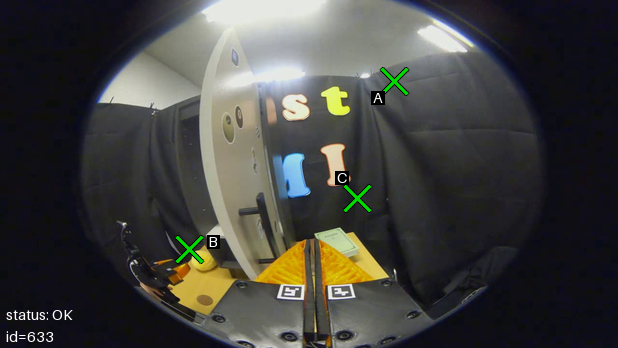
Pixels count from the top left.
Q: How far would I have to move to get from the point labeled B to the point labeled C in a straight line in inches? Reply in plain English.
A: It's about 45.9 inches.
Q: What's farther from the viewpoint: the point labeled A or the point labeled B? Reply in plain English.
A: My answer is the point labeled B.
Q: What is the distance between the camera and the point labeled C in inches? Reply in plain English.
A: I'd say 28.3 inches.
